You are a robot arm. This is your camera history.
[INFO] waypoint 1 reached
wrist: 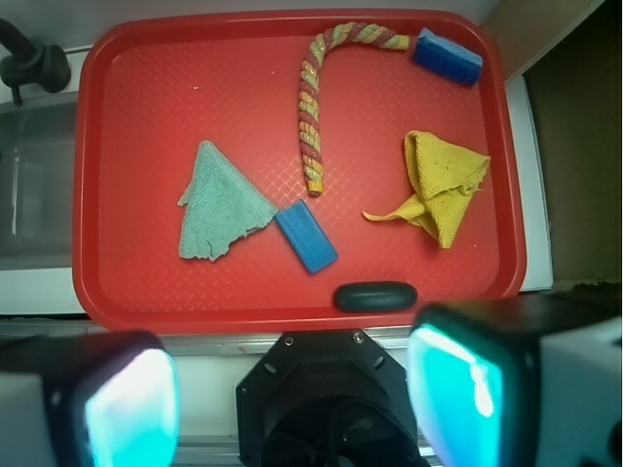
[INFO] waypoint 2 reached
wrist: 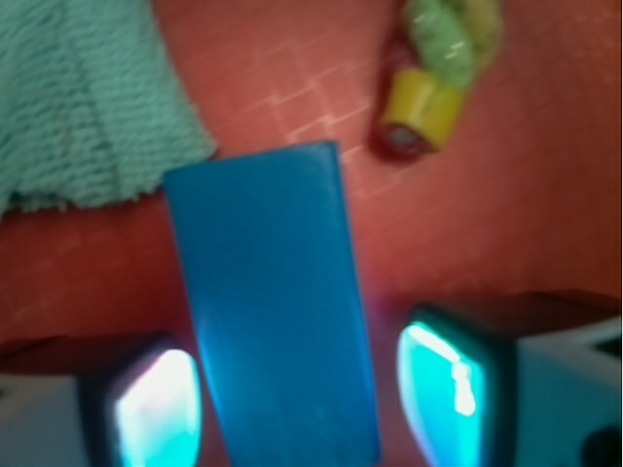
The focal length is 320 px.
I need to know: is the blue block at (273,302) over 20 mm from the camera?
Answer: yes
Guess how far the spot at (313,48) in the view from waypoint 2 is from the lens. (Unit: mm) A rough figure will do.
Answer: 66 mm
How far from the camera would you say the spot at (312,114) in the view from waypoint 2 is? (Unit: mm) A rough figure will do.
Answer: 67 mm
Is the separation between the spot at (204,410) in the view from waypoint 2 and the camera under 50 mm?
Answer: no
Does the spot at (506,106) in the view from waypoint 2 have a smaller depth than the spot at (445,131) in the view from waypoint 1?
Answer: yes
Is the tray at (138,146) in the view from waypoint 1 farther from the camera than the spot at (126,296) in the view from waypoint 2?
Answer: yes
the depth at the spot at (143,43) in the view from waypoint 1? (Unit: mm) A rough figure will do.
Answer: 303 mm
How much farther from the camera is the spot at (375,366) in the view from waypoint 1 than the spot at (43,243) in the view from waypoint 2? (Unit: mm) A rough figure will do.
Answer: 200 mm
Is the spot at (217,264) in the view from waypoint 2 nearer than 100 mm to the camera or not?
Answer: yes
